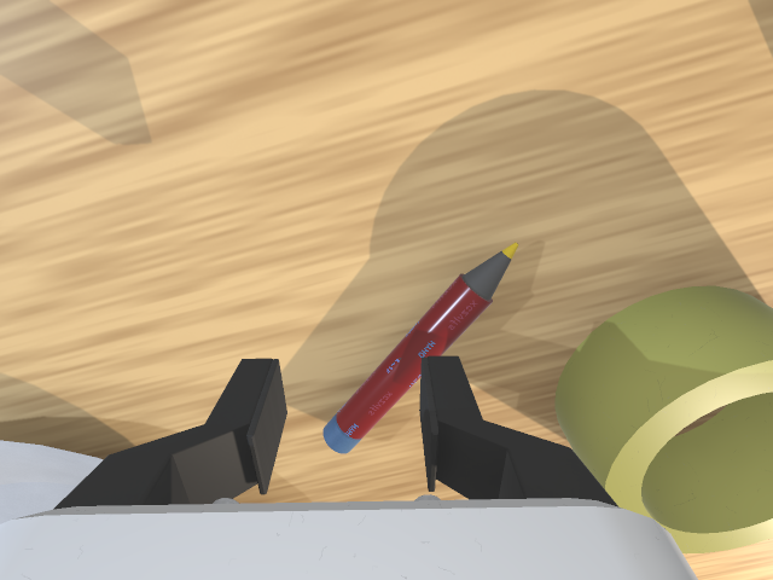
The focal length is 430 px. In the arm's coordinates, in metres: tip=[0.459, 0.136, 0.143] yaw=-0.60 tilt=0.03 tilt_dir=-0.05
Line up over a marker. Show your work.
Marker: at (414, 346)
Going straight down, the gripper lands at: (355, 305)
Error right in the picture ≈ 0.023 m
Error up in the picture ≈ -0.011 m
Picture right, in the arm's axes = (cos(yaw), sin(yaw)) = (cos(-0.60), sin(-0.60)) = (0.825, -0.565)
Picture up, in the arm's axes = (-sin(yaw), cos(yaw)) = (0.565, 0.825)
Move = error right × picture right + error up × picture up = 0.023 × (0.825, -0.565) + (-0.011) × (0.565, 0.825) = (0.013, -0.022) m
Goal = tip + move = (0.459, 0.136) + (0.013, -0.022) = (0.472, 0.114) m
Length of the move = √(0.013² + (-0.022)²) = 0.026 m
Lined up already (within 0.02 m)? 0.026 ≥ 0.02, so no
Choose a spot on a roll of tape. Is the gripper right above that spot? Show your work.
Roll of tape: at (663, 392)
Going straight down, the gripper lands at: (355, 305)
Error right in the picture ≈ 0.105 m
Error up in the picture ≈ -0.012 m
Picture right, in the arm's axes = (cos(yaw), sin(yaw)) = (cos(-0.60), sin(-0.60)) = (0.825, -0.565)
Picture up, in the arm's axes = (-sin(yaw), cos(yaw)) = (0.565, 0.825)
Move = error right × picture right + error up × picture up = 0.105 × (0.825, -0.565) + (-0.012) × (0.565, 0.825) = (0.080, -0.069) m
Goal = tip + move = (0.459, 0.136) + (0.080, -0.069) = (0.539, 0.067) m
Length of the move = √(0.080² + (-0.069)²) = 0.106 m
Lined up (within 0.02 m)? 0.106 ≥ 0.02, so no
